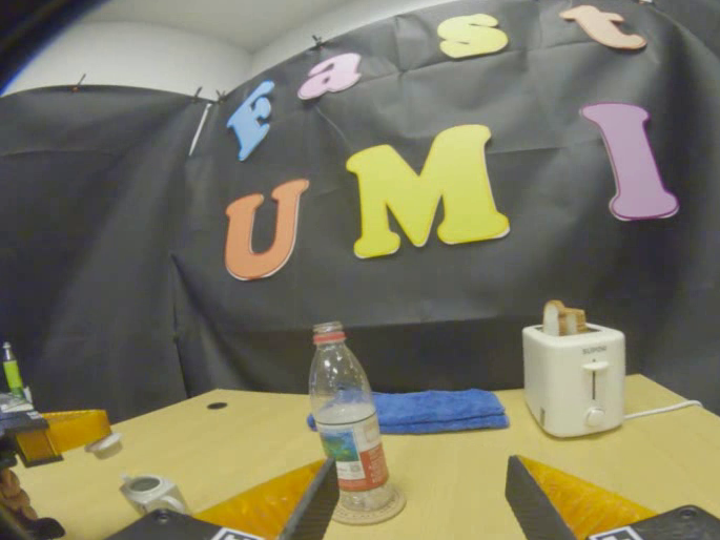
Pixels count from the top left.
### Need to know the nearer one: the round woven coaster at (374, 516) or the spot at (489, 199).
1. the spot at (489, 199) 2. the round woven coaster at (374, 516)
2

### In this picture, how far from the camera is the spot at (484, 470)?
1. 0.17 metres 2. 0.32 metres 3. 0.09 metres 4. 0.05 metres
2

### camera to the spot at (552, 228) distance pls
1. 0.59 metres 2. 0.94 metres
1

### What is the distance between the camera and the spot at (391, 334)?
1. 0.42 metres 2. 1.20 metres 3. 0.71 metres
3

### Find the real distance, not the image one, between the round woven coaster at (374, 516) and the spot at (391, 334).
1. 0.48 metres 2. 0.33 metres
1

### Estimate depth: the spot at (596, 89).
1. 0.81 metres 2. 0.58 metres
2

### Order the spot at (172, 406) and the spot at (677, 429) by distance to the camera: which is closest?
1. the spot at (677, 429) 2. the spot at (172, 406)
1

